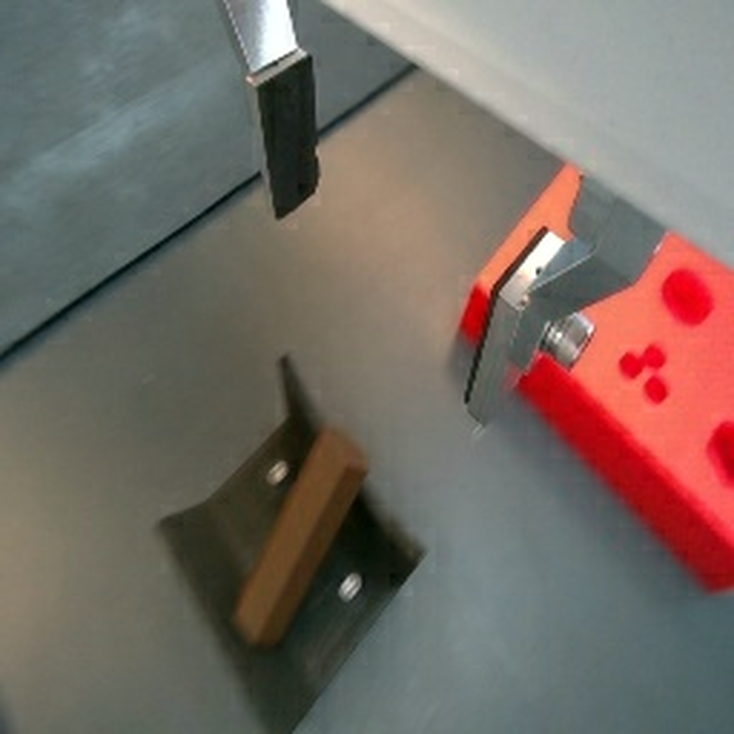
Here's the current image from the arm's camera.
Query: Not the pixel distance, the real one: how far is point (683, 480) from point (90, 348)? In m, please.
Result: 0.428
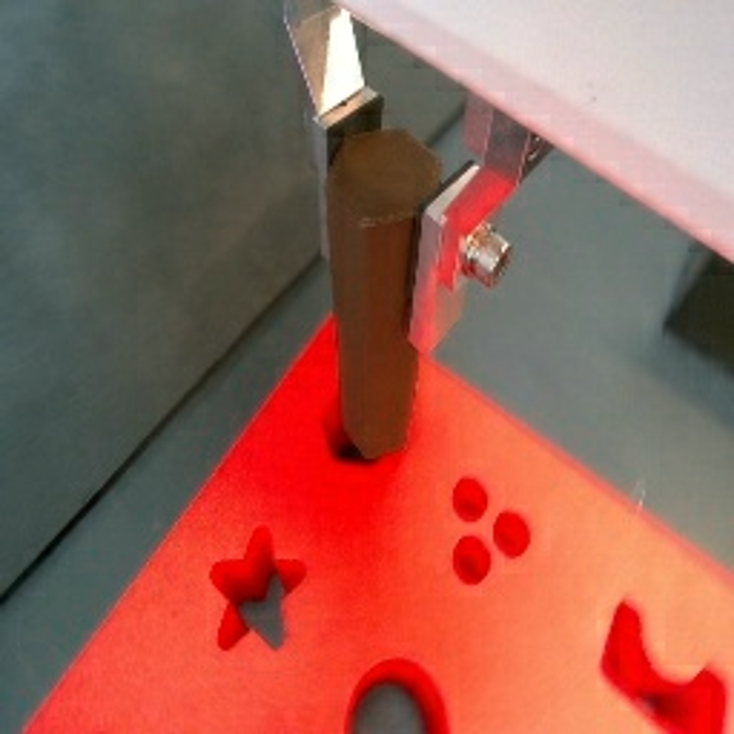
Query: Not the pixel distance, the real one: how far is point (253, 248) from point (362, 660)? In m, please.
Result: 0.201
